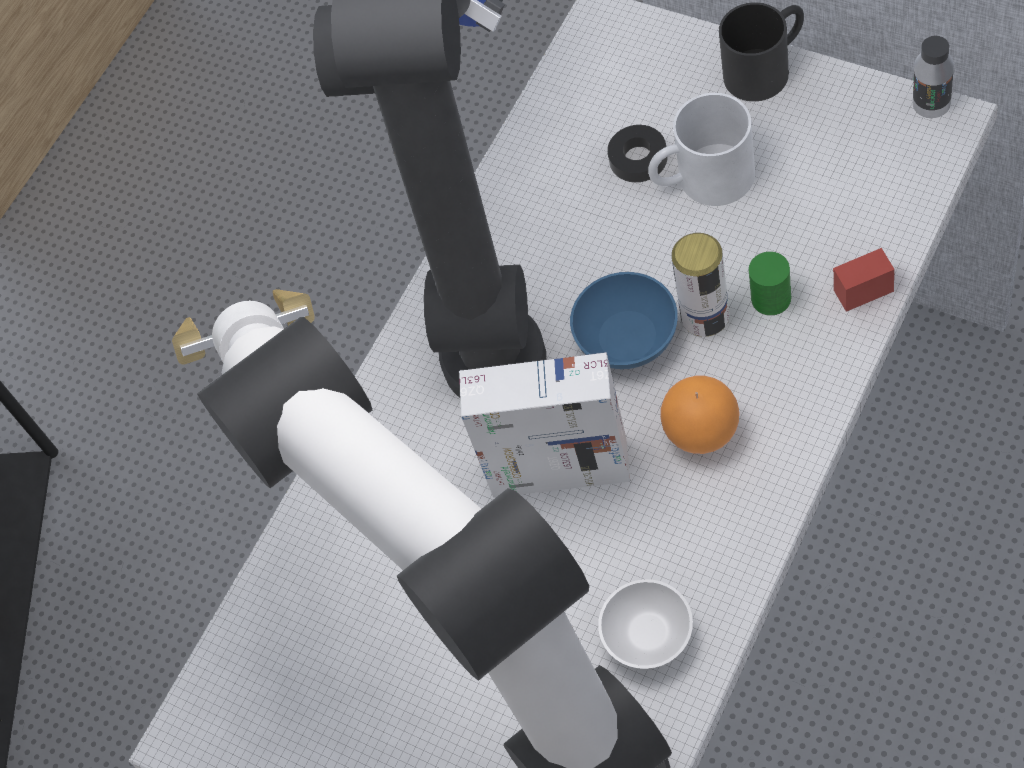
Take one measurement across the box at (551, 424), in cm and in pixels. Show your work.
Real span ≈ 15.1 cm
Opposite edges: (469, 435), (620, 416)
Span in the image = sqrt((620 - 469)^2 + (435 - 416)^2) = 152 px
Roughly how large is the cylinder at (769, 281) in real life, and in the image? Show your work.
Real span ≈ 7.2 cm
Opposite edges: (768, 251), (772, 315)
Span in the image = sqrt((772 - 768)^2 + (315 - 251)^2) = 64 px
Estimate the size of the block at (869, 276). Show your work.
Real span ≈ 6.6 cm
Opposite edges: (835, 291), (893, 267)
Span in the image = sqrt((893 - 835)^2 + (291 - 267)^2) = 63 px
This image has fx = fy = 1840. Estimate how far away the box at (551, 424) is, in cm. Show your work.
Depth = focal length * real span / span in the image = 1840 * 15.1 / 152 = 182.8 cm
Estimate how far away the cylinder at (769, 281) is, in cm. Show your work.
Depth = focal length * real span / span in the image = 1840 * 7.2 / 64 = 207.0 cm
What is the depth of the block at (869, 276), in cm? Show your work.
Depth = focal length * real span / span in the image = 1840 * 6.6 / 63 = 192.8 cm
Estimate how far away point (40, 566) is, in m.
2.86
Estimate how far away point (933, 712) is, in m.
2.53
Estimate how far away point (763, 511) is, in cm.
189.8
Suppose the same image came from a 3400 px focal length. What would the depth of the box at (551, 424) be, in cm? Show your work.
Depth = focal length * real span / span in the image = 3400 * 15.1 / 152 = 337.8 cm
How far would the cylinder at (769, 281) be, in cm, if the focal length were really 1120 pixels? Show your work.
Depth = focal length * real span / span in the image = 1120 * 7.2 / 64 = 126.0 cm
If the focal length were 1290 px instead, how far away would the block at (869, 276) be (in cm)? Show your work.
Depth = focal length * real span / span in the image = 1290 * 6.6 / 63 = 135.1 cm
